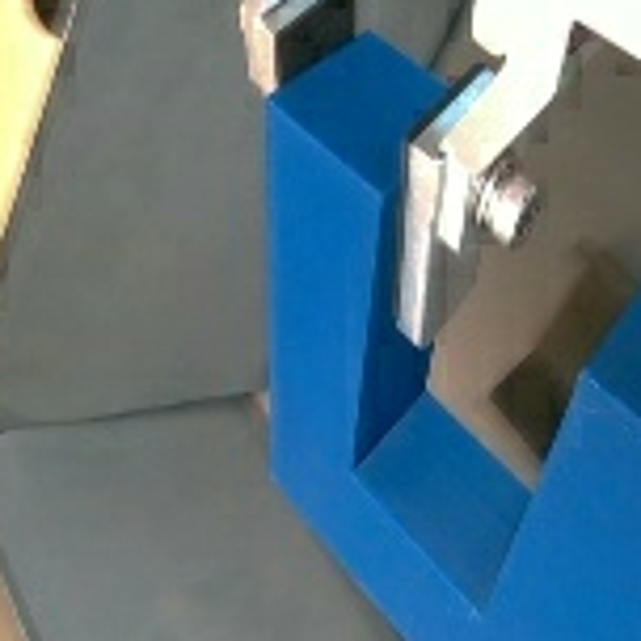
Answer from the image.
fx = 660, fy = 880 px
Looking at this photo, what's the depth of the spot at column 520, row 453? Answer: 16.0 in.
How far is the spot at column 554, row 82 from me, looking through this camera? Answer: 3.9 in.
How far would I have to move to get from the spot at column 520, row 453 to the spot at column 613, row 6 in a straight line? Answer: 14.1 in.
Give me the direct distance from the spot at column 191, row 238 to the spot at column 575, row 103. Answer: 10.4 in.
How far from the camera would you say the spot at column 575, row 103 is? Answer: 15.5 in.
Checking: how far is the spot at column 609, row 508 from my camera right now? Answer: 4.1 in.
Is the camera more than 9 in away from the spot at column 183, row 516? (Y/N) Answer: Y.
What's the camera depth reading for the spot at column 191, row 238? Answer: 18.9 in.
